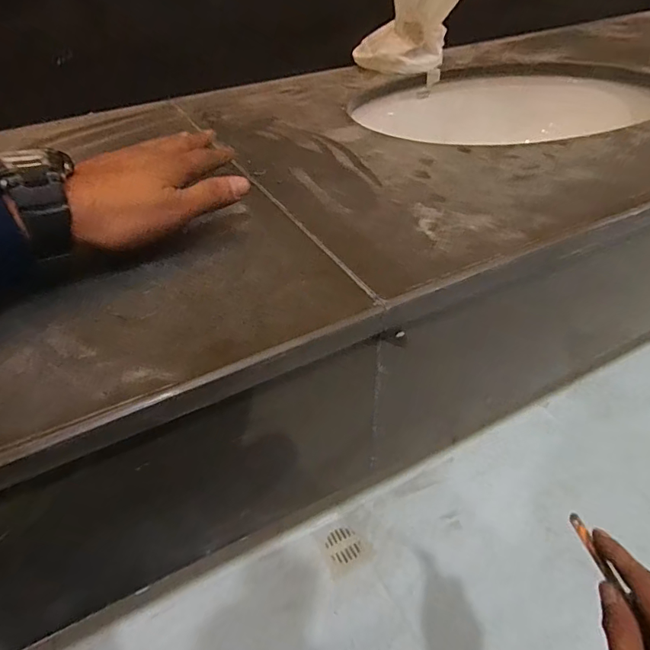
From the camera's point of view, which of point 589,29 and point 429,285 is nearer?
point 429,285

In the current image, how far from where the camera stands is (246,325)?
267 millimetres

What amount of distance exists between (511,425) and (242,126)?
100.2 cm

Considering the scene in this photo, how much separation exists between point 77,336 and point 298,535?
0.85m

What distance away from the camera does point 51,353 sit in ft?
0.83

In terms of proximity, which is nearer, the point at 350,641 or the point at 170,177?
the point at 170,177

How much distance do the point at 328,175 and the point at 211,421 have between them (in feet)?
0.86

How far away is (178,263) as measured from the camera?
319mm

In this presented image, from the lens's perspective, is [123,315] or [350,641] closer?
[123,315]

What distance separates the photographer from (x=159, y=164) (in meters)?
0.31

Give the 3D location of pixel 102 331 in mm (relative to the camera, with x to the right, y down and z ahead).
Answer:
(-135, 4, 266)

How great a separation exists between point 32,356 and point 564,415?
1.23 m

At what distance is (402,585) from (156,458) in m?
0.81

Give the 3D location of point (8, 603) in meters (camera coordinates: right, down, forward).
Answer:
(-0.204, 0.180, 0.285)

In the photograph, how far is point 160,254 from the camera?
12.94 inches

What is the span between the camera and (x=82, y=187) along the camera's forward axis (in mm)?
273

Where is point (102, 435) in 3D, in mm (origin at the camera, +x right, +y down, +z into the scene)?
(-111, 55, 221)

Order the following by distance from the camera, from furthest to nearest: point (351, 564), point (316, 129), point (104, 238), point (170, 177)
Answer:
point (351, 564)
point (316, 129)
point (170, 177)
point (104, 238)

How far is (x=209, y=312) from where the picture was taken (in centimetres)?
27.6

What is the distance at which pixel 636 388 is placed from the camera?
3.988ft

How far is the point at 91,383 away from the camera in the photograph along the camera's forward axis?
0.23 meters

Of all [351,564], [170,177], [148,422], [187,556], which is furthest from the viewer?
[351,564]

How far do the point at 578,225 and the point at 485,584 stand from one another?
0.84 m
